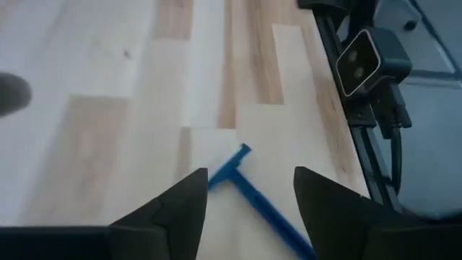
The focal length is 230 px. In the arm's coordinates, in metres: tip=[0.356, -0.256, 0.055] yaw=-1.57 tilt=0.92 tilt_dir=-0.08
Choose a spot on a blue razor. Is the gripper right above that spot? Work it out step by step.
Blue razor: at (248, 194)
Going straight down, the gripper lands at: (236, 211)
Error right in the picture ~ 0.008 m
Error up in the picture ~ 0.010 m
Picture right, in the arm's axes = (cos(yaw), sin(yaw)) = (cos(-1.57), sin(-1.57)) = (0.001, -1.000)
Picture up, in the arm's axes = (-sin(yaw), cos(yaw)) = (1.000, 0.001)
Move = error right * picture right + error up * picture up = 0.008 * (0.001, -1.000) + 0.010 * (1.000, 0.001) = (0.010, -0.008) m
Goal = tip + move = (0.356, -0.256) + (0.010, -0.008) = (0.366, -0.264) m
Distance to move = sqrt(0.010**2 + (-0.008)**2) = 0.013 m
Lined up (within 0.02 m)? 0.013 < 0.02, so yes
